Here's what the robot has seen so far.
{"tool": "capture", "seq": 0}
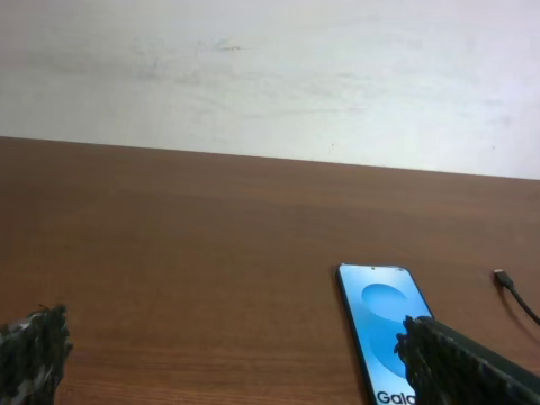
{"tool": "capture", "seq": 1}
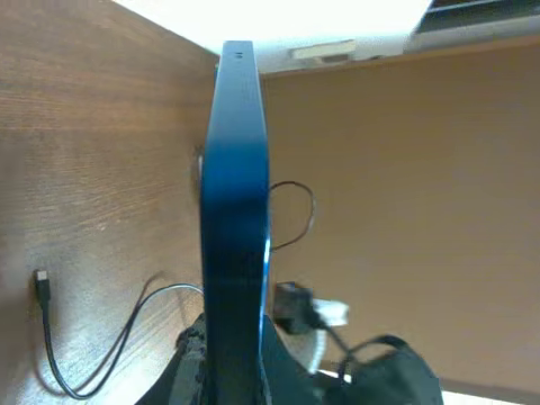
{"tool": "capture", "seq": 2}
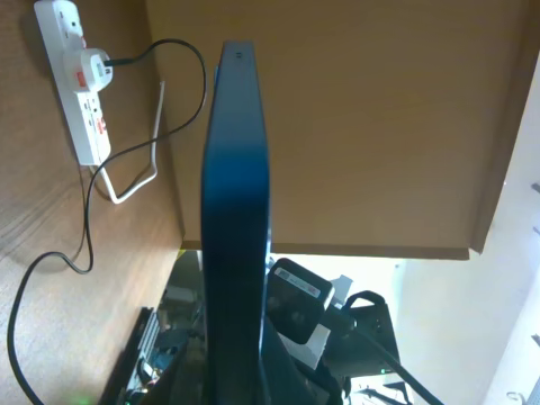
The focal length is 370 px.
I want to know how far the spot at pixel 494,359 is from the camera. about 3281 millimeters
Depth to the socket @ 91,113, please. about 474 millimeters
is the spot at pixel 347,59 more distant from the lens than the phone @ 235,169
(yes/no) yes
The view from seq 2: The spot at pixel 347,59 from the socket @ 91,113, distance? about 535 millimeters
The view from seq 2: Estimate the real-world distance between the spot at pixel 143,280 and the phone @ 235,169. about 712 millimeters
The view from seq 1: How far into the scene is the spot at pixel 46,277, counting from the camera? about 306 millimeters
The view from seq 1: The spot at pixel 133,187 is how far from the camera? about 440 millimeters
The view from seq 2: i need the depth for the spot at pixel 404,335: about 3213 millimeters
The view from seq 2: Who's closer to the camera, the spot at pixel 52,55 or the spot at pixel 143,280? the spot at pixel 52,55
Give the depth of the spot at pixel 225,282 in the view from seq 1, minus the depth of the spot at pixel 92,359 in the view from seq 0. -202 millimeters
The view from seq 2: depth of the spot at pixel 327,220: about 956 millimeters
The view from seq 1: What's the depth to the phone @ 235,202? about 55 millimeters
